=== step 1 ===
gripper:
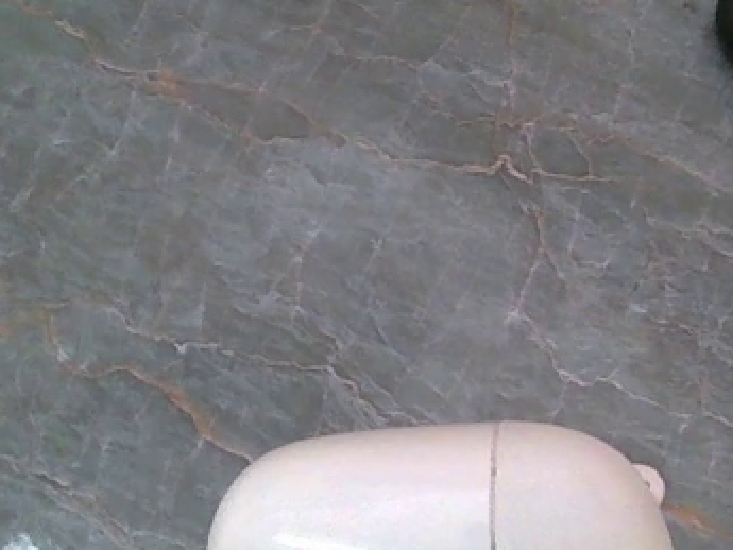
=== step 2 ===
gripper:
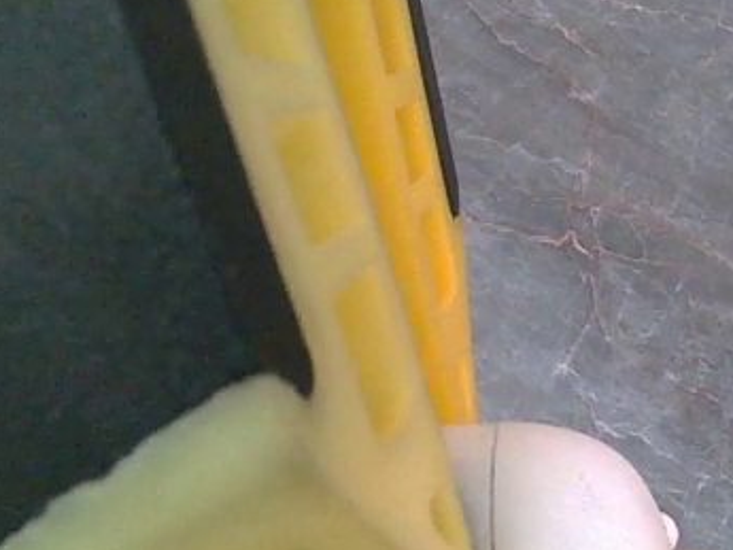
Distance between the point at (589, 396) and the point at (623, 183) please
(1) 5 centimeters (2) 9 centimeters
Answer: 2
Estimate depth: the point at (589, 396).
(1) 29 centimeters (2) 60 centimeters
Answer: 1
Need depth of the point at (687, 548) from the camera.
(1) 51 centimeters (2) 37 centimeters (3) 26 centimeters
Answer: 3
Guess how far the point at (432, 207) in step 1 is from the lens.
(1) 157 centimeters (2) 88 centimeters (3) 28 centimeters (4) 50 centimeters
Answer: 3
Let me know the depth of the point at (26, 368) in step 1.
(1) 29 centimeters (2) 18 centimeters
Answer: 1
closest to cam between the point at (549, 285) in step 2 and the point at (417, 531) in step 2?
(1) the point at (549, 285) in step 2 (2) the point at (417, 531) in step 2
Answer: 2
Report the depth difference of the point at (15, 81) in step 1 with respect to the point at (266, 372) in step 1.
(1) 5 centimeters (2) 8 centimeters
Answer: 1
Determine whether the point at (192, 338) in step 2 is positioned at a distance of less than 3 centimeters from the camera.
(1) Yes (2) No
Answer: 2
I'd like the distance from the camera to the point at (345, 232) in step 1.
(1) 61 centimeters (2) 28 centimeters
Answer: 2
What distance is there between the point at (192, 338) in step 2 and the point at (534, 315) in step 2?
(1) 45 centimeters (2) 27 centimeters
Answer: 2
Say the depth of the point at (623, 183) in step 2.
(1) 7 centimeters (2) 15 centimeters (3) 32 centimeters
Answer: 3
